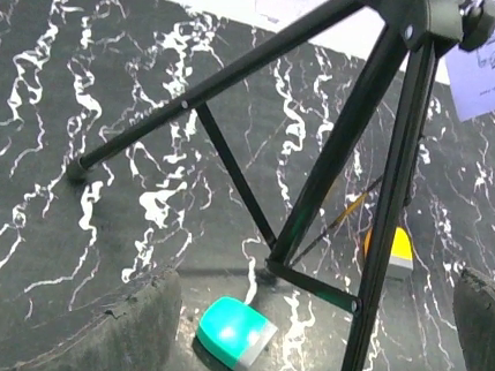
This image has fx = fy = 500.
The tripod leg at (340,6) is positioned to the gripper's right.
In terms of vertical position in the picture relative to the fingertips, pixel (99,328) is further down.
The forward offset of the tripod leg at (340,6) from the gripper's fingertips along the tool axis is 16.7 cm.
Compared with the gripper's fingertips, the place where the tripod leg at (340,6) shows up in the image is higher.
